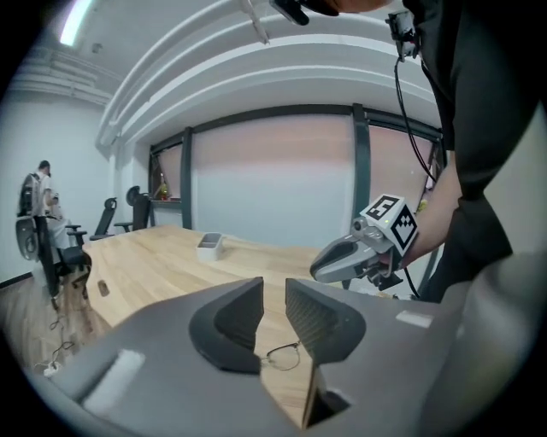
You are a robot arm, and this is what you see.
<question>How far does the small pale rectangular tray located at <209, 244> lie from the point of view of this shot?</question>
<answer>It's about 55.8 centimetres away.</answer>
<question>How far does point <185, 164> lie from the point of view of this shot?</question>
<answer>It's about 124.9 centimetres away.</answer>
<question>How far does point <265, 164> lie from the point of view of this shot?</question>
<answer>It's about 109.5 centimetres away.</answer>
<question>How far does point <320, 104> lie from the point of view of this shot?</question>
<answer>It's about 84.3 centimetres away.</answer>
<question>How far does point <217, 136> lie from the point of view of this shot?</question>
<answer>It's about 119.4 centimetres away.</answer>
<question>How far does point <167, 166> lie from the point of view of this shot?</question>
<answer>It's about 154.3 centimetres away.</answer>
